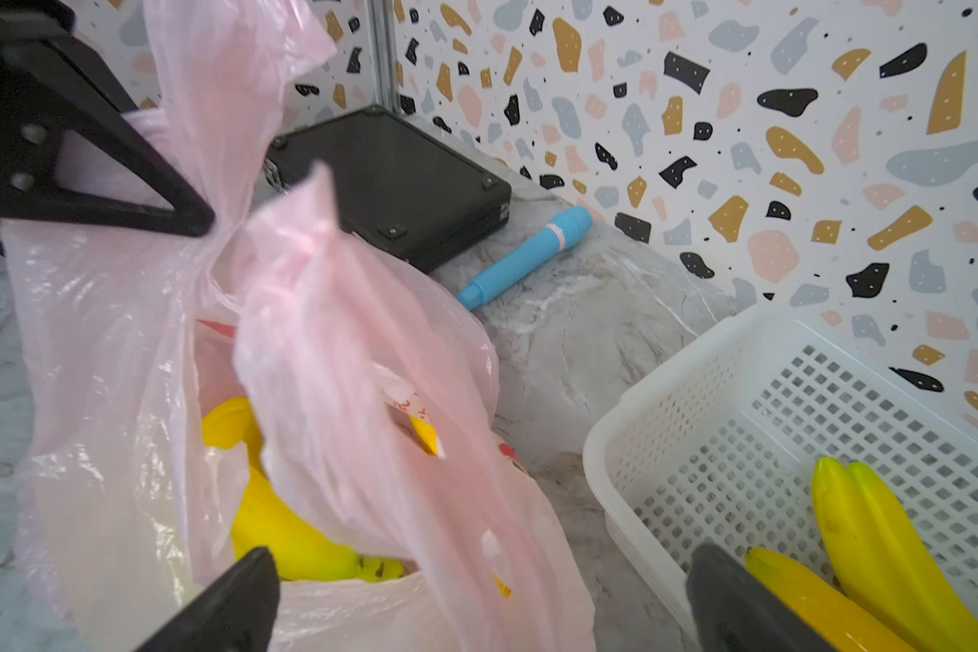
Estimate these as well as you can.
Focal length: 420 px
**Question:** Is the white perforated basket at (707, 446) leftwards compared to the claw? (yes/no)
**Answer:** No.

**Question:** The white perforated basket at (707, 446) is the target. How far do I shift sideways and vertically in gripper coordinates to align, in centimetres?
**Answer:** right: 20.3, down: 18.0

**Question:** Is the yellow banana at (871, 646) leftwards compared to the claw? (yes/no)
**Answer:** No.

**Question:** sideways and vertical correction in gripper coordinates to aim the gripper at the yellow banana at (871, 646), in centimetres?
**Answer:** right: 20.2, down: 15.2

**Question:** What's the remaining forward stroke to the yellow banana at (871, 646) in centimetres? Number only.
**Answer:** 6.9

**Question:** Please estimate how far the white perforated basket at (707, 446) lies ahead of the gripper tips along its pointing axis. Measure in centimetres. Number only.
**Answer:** 24.5

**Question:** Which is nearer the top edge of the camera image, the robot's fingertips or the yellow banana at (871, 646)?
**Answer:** The robot's fingertips.

